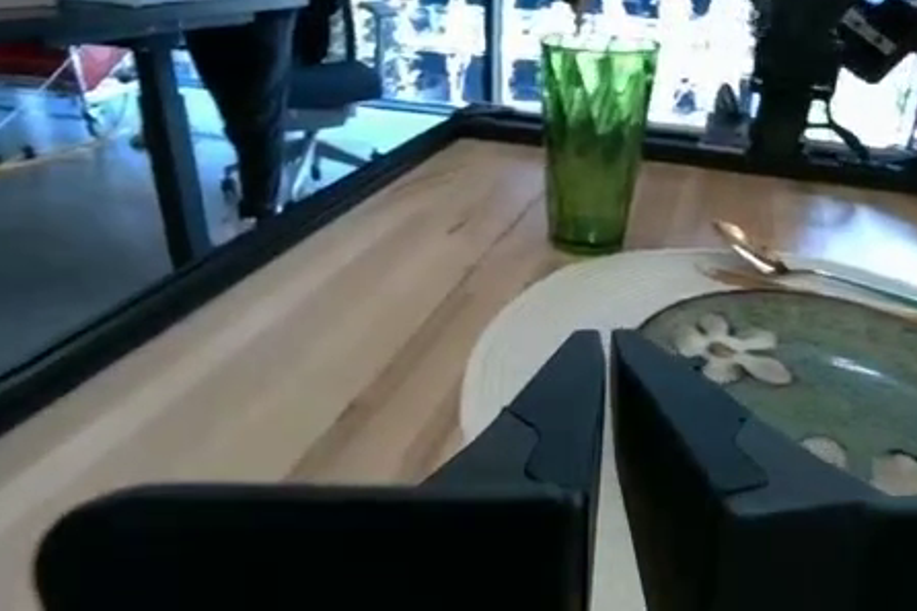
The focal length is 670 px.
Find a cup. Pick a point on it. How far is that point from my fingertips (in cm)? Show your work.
Where the fingertips would meet: pixel (608, 366), depth ≈ 11.0 cm
Cup: pixel (597, 73), depth ≈ 46.2 cm
Ahead = object depth - fingertip depth = 46.2 - 11.0 = 35.2 cm
Right of the fingertips ≈ 2.5 cm
Down from the fingertips ≈ -14.2 cm
Straight-line distance = √(ahead² + right² + down²) = √(35.2² + 2.5² + (-14.2)²) = 38.0 cm
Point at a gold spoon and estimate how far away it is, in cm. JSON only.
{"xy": [757, 258], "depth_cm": 49.4}
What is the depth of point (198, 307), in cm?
43.4
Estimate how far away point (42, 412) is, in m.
0.34
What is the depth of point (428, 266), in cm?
49.9
